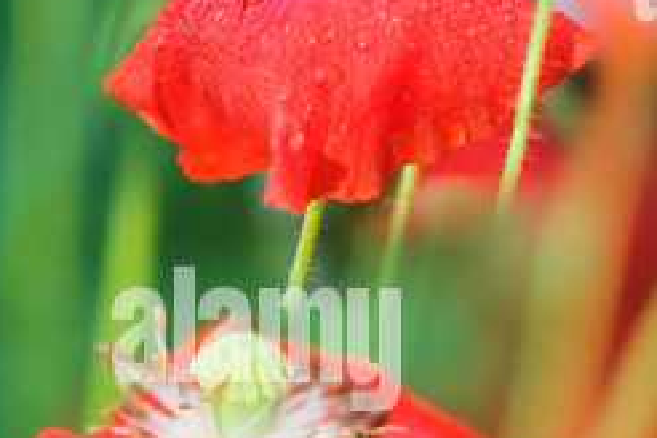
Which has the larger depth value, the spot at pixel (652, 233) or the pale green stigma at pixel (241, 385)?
The spot at pixel (652, 233).
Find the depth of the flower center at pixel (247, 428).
10.4 inches.
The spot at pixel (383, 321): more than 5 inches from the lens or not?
Yes.
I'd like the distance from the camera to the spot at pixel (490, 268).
14.6 inches.
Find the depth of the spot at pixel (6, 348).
13.5 inches.
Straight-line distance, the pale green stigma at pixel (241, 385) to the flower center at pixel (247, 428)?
0.4 inches.
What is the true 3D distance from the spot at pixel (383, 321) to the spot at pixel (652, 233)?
2.5 inches.
